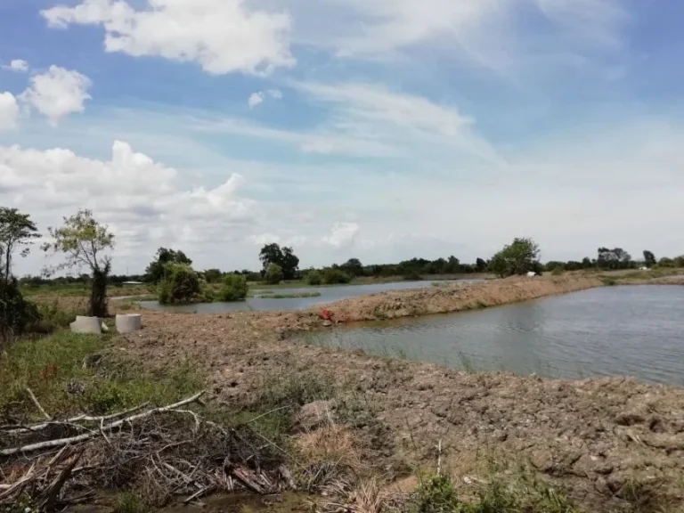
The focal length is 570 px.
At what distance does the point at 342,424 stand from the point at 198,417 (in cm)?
166

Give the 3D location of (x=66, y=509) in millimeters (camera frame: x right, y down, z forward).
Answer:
(-2415, 2220, 5004)

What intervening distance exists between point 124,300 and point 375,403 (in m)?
39.7

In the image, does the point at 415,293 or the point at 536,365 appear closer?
the point at 536,365

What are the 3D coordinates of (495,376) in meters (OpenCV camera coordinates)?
(2.37, 1.85, 8.80)

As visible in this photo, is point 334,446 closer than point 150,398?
Yes

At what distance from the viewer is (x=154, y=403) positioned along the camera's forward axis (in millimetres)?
7031

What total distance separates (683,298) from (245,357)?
98.8 ft

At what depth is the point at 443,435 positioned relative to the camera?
20.5ft

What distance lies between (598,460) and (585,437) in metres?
0.61

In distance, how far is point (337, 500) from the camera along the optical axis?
496 centimetres

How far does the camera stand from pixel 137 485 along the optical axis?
5.46 metres

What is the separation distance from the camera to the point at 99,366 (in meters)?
11.1

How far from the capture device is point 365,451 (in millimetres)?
5992

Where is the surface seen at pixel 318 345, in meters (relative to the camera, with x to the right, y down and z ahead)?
(-0.64, 2.40, 15.46)

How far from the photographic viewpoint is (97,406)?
23.0 feet

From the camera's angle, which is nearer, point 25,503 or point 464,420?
point 25,503

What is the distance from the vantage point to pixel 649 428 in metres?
5.95

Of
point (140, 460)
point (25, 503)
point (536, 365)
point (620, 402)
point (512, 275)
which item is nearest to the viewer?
point (25, 503)

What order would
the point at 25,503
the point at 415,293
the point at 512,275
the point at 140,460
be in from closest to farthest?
the point at 25,503 < the point at 140,460 < the point at 415,293 < the point at 512,275

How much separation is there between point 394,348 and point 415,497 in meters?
10.4

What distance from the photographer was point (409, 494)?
15.5 feet

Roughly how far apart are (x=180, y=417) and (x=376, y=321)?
1892cm
